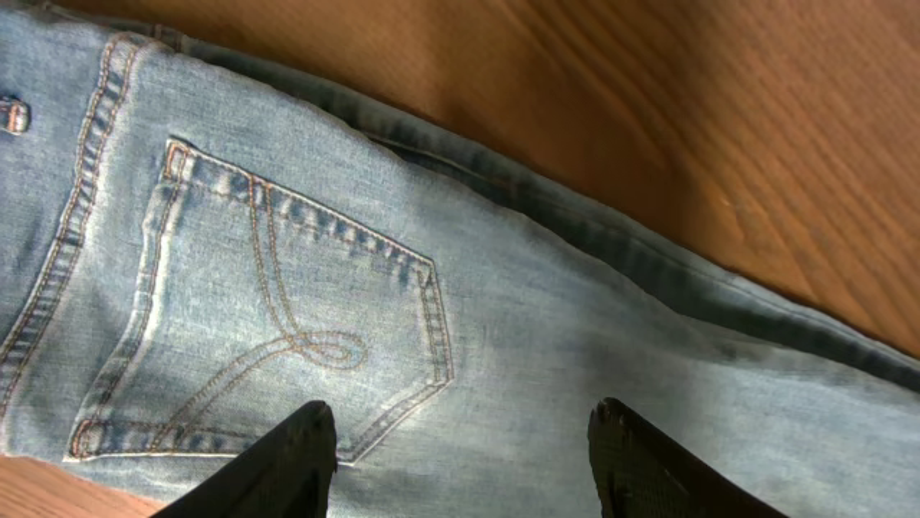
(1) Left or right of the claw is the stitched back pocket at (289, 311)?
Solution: left
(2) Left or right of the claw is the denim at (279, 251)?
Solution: left
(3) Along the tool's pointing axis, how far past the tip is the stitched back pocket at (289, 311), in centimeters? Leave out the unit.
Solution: 10.3
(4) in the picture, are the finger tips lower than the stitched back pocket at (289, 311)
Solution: yes
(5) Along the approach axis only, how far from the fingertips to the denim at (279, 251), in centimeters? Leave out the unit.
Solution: 10.6
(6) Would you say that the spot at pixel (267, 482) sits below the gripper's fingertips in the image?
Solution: yes
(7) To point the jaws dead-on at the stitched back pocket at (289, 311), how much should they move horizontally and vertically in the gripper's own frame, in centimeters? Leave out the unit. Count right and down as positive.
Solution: [-7.6, 3.9]
